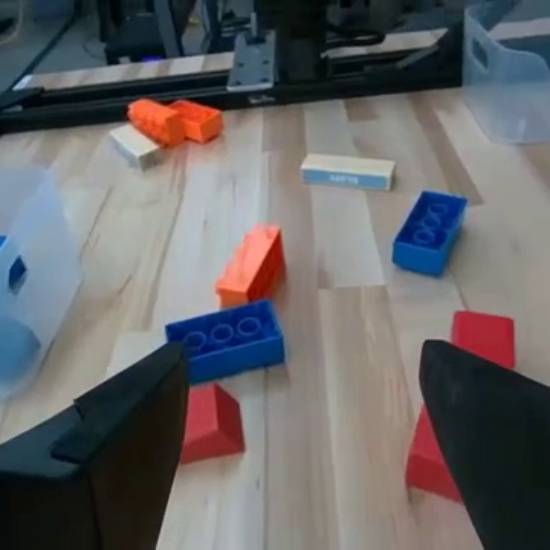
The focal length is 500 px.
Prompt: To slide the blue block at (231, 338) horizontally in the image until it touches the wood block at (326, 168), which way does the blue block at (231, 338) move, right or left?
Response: right

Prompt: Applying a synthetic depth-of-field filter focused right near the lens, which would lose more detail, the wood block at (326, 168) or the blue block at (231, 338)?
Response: the wood block

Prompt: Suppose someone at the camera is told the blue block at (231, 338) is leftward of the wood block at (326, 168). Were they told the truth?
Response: yes

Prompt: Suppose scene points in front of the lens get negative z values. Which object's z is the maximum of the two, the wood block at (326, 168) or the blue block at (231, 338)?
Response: the blue block

